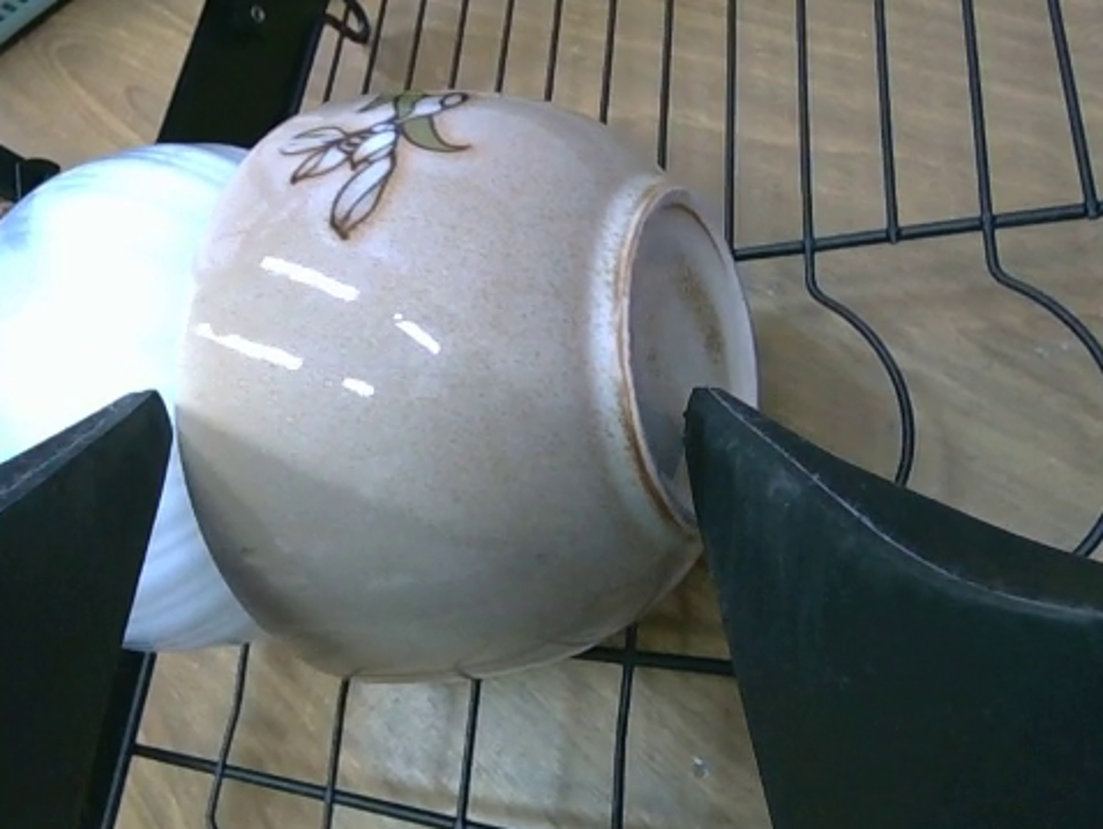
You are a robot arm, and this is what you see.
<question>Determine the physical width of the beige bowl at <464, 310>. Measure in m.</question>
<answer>0.102</answer>
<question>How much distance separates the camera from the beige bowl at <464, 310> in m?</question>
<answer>0.128</answer>
